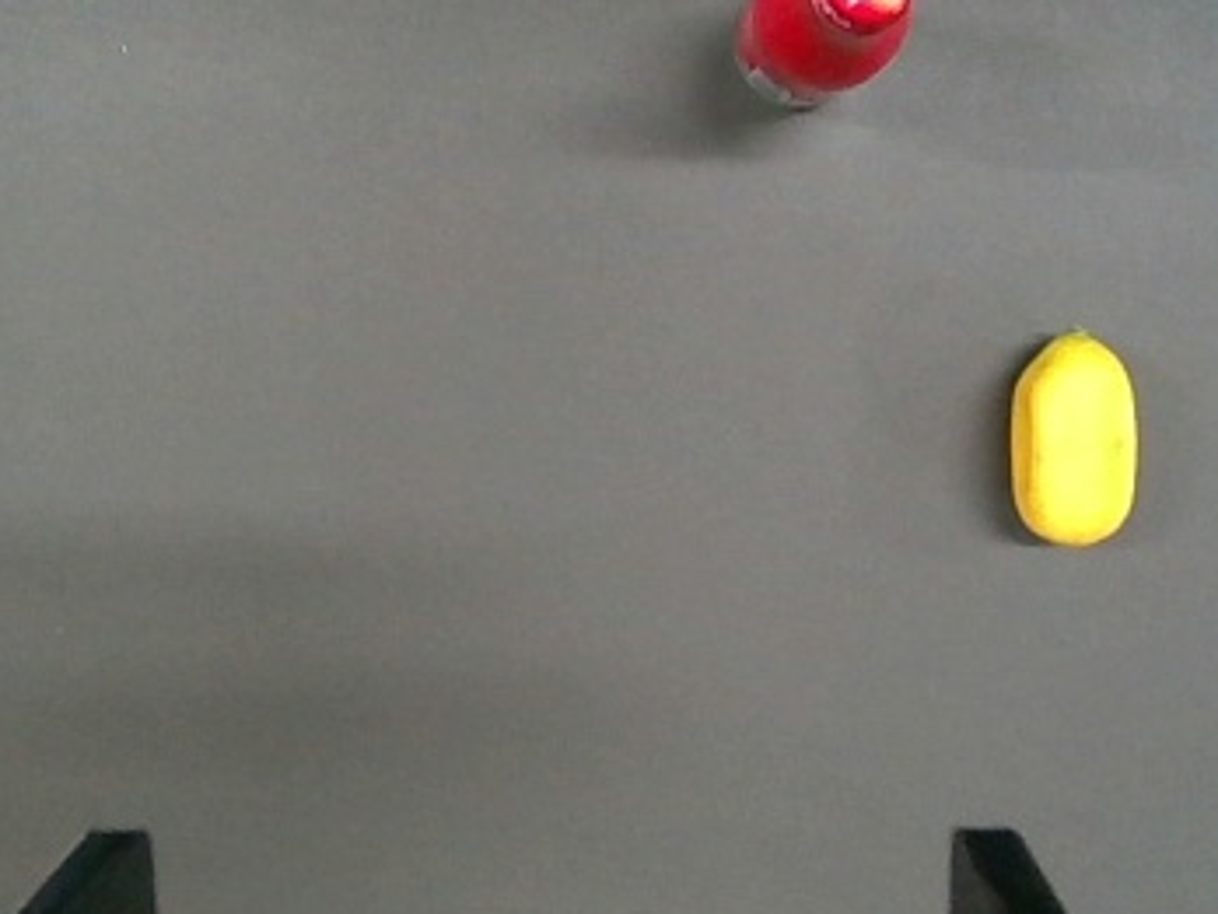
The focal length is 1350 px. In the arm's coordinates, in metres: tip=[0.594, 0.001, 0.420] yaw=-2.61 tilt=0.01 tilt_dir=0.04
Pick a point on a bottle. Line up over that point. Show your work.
Bottle: pixel (827, 15)
Going straight down, the gripper lands at: (611, 393)
Error right in the image ≈ 0.070 m
Error up in the image ≈ 0.131 m
Image right, in the arm's axes = (cos(yaw), sin(yaw)) = (cos(-2.61), sin(-2.61)) = (-0.862, -0.507)
Image up, in the arm's axes = (-sin(yaw), cos(yaw)) = (0.507, -0.862)
Move = error right × image right + error up × image up = 0.070 × (-0.862, -0.507) + 0.131 × (0.507, -0.862) = (0.006, -0.148) m
Goal = tip + move = (0.594, 0.001) + (0.006, -0.148) = (0.600, -0.147) m
Length of the move = √(0.006² + (-0.148)²) = 0.148 m
Lined up already (within 0.02 m)? 0.148 ≥ 0.02, so no
